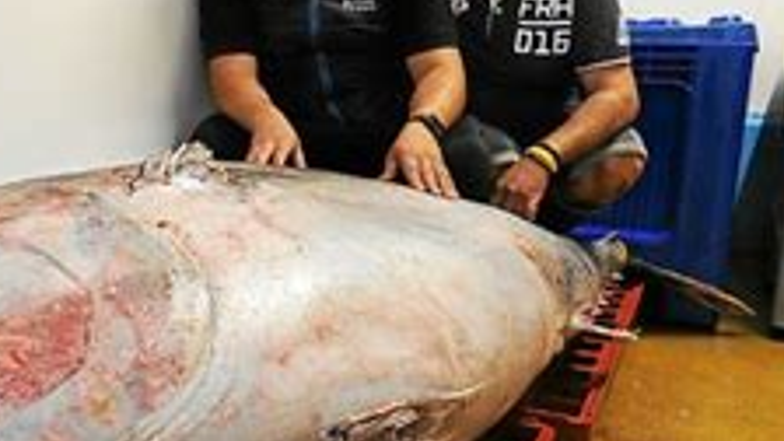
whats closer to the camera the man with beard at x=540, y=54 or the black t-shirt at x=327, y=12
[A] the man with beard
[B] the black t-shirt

[B]

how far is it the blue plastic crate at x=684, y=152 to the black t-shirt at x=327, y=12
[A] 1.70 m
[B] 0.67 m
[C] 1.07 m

[C]

